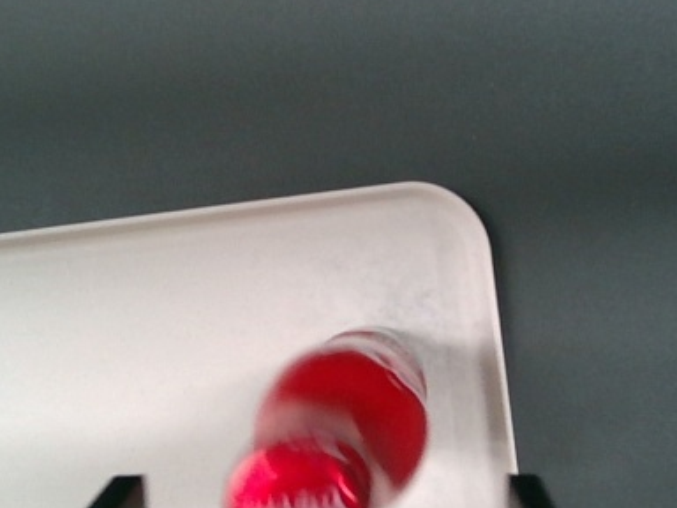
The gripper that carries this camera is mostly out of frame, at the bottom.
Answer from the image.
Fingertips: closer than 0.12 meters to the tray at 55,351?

nope

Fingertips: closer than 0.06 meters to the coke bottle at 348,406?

yep

